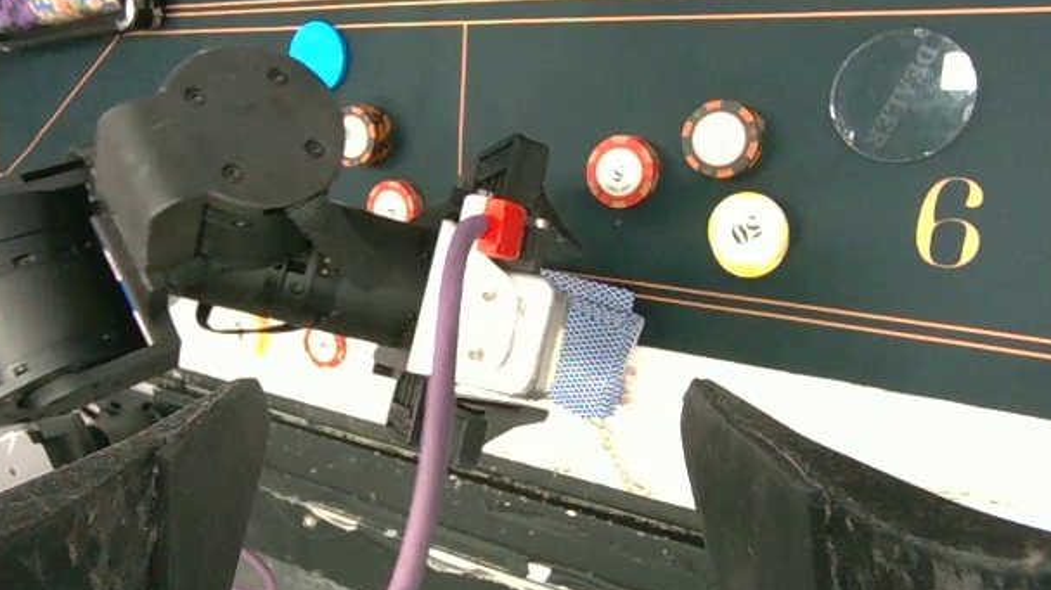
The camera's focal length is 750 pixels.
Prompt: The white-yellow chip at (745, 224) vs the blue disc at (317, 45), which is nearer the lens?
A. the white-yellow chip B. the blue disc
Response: A. the white-yellow chip

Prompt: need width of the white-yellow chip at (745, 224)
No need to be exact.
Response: 0.04 metres

